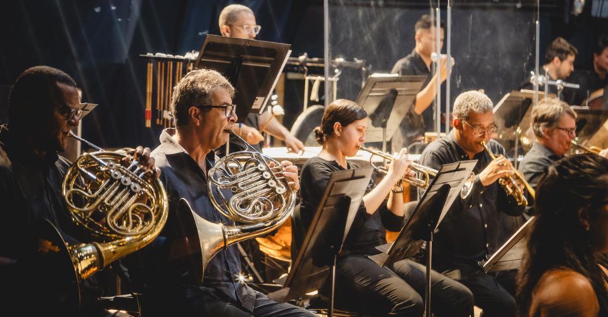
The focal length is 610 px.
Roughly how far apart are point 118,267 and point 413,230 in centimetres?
142

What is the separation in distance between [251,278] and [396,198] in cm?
185

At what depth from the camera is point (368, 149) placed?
3930 millimetres

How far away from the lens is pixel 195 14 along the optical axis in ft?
22.9

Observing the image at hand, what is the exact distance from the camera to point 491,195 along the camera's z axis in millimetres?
4043

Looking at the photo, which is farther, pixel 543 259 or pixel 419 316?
pixel 419 316

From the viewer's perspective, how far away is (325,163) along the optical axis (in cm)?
350

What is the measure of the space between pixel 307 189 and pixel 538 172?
1952 mm

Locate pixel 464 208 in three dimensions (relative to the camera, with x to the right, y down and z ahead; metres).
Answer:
(0.99, 0.31, 3.73)

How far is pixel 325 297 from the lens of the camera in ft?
10.5

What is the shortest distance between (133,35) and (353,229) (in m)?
4.09

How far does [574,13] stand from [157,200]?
8.08m

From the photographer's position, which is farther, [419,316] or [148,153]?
[419,316]

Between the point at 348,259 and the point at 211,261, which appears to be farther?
the point at 348,259

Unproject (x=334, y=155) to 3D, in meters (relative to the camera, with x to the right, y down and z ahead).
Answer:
(0.18, -0.02, 3.64)

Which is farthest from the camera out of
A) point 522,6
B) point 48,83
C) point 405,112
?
point 522,6

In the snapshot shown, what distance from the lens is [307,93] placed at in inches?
312

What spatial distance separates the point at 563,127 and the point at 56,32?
4659 millimetres

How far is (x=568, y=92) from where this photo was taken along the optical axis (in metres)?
7.38

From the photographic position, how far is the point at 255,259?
518 centimetres

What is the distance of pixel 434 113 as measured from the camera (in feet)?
20.5

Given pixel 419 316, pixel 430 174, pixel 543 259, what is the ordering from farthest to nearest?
pixel 430 174 > pixel 419 316 > pixel 543 259

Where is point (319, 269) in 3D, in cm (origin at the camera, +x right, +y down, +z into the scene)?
(7, 51, 280)
